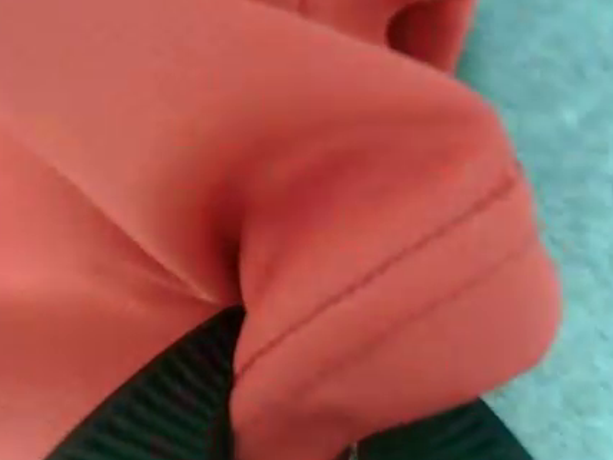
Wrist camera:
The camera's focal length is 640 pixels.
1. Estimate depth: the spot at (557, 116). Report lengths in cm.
Roughly 10.9 centimeters from the viewpoint.
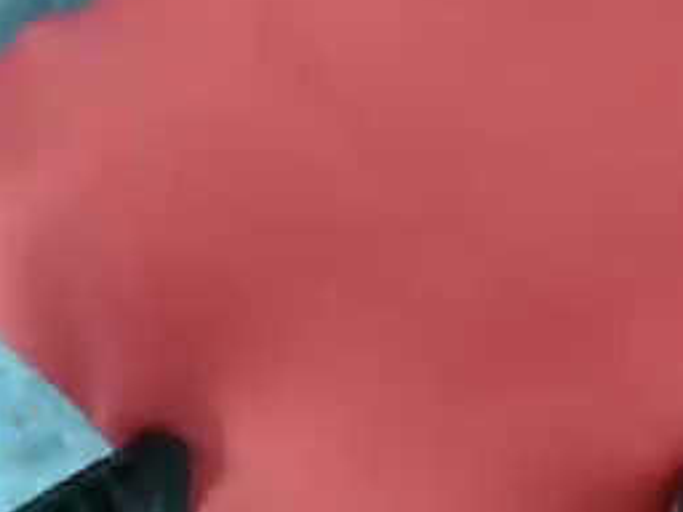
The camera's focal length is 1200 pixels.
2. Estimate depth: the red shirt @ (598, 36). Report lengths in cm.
Roughly 11.7 centimeters from the viewpoint.
